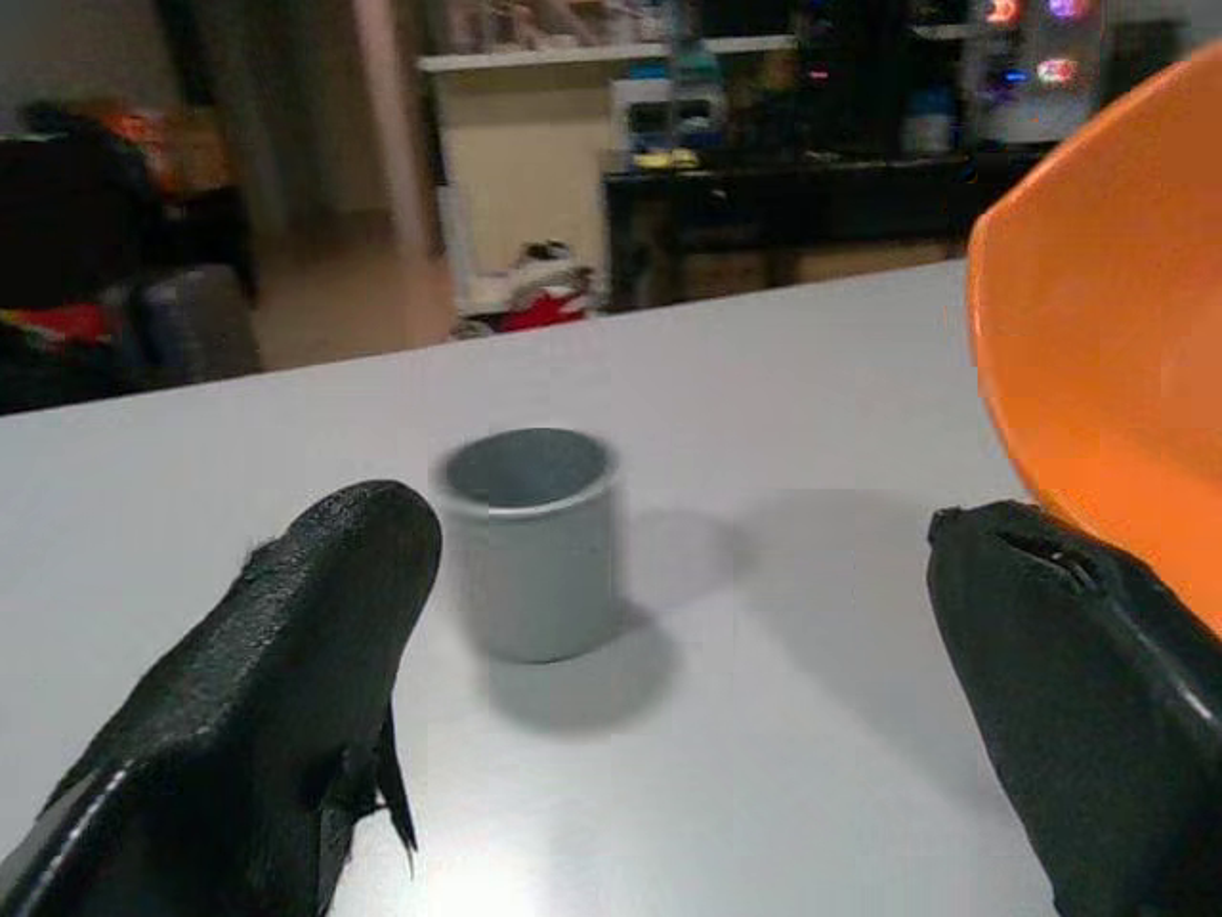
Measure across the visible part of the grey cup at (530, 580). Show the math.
True size ≈ 10.5 cm
Endpoints: (523, 428), (535, 663)
Size in the image = √((535 − 523)² + (663 − 428)²) = 235 px
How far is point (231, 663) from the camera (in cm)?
6.3
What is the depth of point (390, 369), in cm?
71.0
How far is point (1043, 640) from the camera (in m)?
0.076
